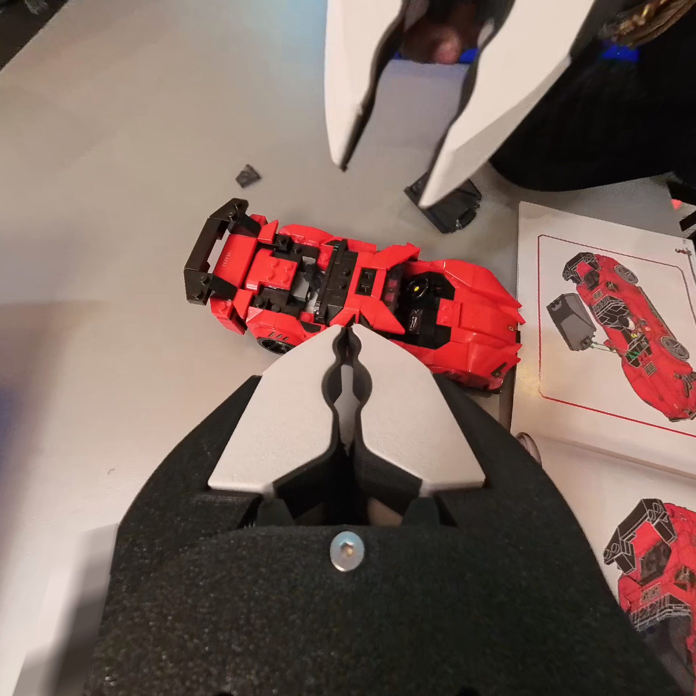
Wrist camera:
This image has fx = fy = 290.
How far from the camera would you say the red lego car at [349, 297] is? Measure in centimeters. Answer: 14.5 centimetres
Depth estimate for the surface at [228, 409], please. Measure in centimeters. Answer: 8.3 centimetres
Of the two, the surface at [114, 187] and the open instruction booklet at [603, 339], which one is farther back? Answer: the surface at [114, 187]
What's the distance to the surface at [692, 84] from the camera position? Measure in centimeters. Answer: 18.1 centimetres
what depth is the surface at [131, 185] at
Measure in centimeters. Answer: 21.2 centimetres
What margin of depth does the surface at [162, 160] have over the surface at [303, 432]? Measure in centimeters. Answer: 14.5 centimetres
